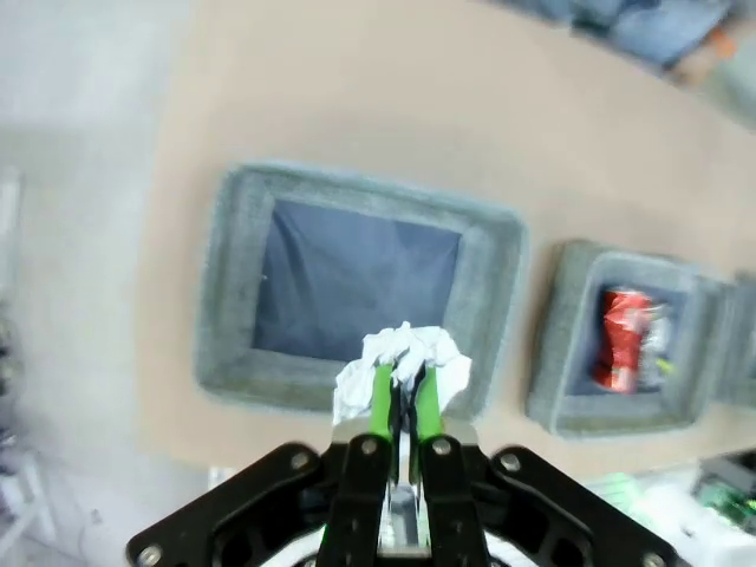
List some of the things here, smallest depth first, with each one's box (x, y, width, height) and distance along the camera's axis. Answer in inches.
1. gray fabric bin: [195, 164, 333, 255], 17.2 in
2. crushed red can: [594, 288, 58, 105], 18.0 in
3. gray fabric bin: [717, 273, 39, 136], 19.2 in
4. gray fabric bin: [527, 242, 204, 196], 20.3 in

